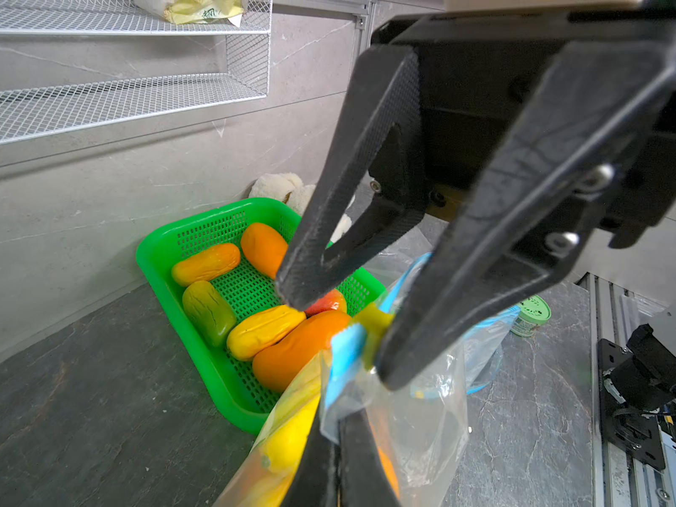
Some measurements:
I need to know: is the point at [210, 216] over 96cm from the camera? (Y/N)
N
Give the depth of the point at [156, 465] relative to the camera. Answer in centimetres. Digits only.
33.4
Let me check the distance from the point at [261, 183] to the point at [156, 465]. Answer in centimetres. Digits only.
47.5
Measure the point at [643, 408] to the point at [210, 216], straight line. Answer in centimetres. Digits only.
74.7
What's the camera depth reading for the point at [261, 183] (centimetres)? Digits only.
62.7
